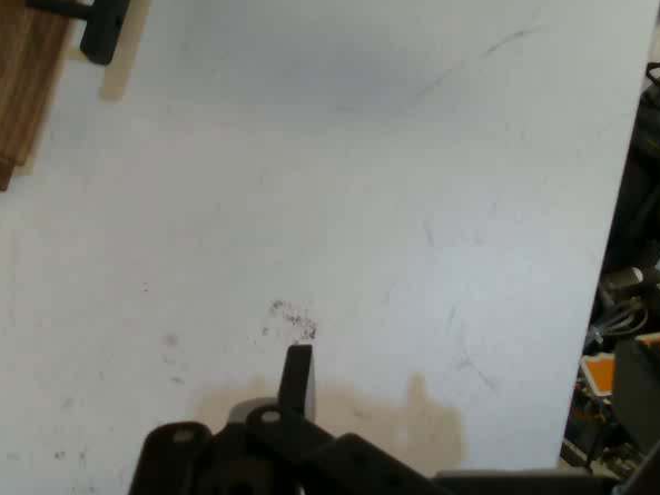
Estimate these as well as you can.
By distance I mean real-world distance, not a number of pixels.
1. Kindly provide the distance between the spot at x=509, y=335 and the spot at x=6, y=55. Roughly is fine.
344 mm
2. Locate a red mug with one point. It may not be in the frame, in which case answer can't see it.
can't see it
3. Can you see the stain?
Yes
